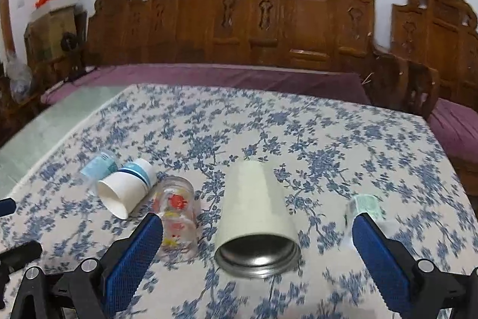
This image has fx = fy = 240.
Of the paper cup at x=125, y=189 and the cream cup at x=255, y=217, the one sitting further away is the paper cup.
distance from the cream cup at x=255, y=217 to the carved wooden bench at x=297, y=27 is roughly 118.5 centimeters
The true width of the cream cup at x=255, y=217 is 7.5 centimeters.
